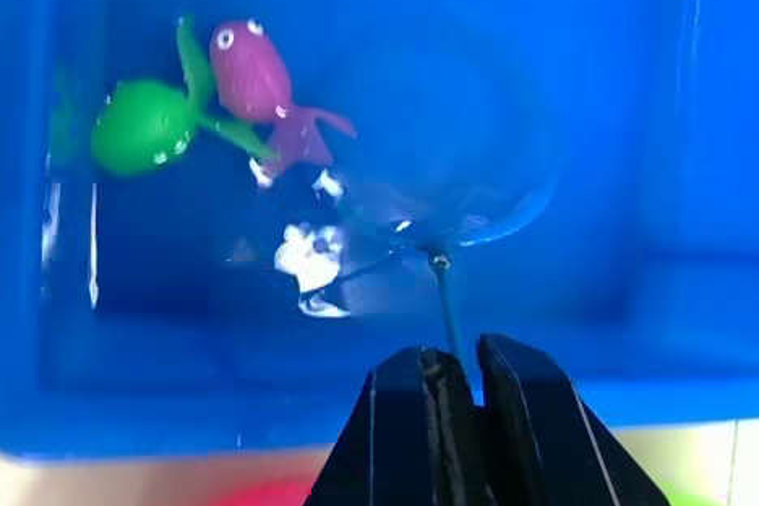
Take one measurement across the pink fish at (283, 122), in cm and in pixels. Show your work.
Physical size ≈ 4.1 cm
Edge pixels: (211, 45), (324, 166)
Size in pixels = √((324 − 211)² + (166 − 45)²) = 166 px
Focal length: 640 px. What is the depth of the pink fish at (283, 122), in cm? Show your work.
Depth = focal length × physical size ÷ size in pixels = 640 × 4.1 ÷ 166 = 15.8 cm
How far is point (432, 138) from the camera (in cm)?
19.0
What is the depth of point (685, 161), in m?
0.21
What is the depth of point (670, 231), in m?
0.22
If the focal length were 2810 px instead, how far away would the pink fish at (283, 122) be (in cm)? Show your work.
Depth = focal length × physical size ÷ size in pixels = 2810 × 4.1 ÷ 166 = 69.4 cm
